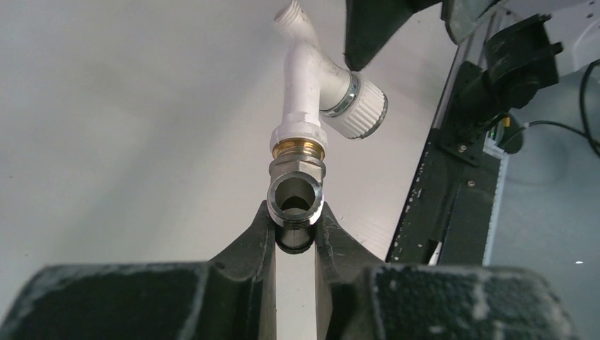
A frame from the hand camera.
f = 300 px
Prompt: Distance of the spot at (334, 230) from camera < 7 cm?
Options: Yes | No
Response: No

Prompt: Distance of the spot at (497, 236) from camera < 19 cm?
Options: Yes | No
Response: No

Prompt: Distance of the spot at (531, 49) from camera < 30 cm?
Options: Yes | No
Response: No

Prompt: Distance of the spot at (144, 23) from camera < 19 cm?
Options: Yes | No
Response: No

